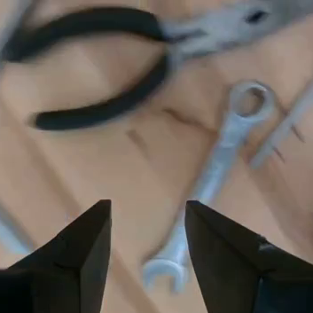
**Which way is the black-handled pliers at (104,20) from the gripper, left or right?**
left

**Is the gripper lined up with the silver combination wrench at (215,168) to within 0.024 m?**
no

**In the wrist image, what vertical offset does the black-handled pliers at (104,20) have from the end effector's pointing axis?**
up by 0.070 m

